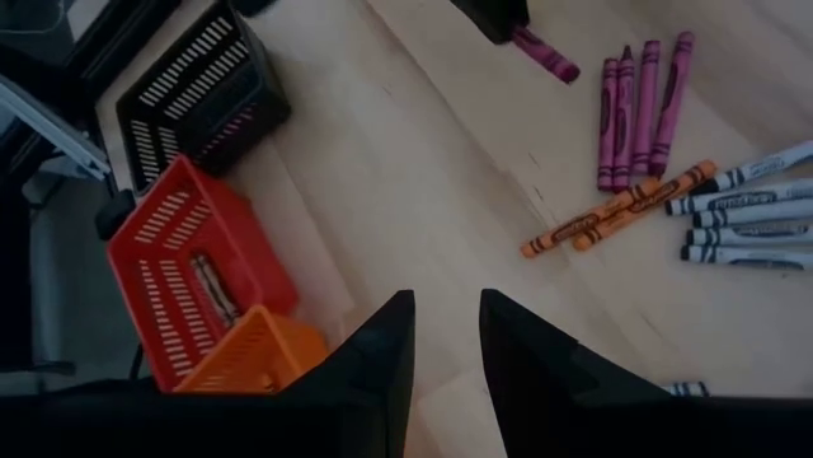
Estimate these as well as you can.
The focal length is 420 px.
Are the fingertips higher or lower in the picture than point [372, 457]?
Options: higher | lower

higher

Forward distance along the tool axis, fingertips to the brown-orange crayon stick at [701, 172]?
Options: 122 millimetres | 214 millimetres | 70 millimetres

122 millimetres

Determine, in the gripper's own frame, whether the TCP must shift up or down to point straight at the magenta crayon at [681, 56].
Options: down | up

up

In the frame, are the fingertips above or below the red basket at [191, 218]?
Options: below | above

below

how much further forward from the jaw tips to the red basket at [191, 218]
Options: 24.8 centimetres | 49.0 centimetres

24.8 centimetres

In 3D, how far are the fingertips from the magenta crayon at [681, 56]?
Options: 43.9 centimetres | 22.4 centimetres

22.4 centimetres

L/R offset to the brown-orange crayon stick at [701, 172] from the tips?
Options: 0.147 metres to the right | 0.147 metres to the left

0.147 metres to the right

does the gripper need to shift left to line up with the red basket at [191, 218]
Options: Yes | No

Yes

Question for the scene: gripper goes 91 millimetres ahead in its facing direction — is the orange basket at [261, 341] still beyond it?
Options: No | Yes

Yes

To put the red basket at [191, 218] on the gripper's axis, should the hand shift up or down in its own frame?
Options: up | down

down

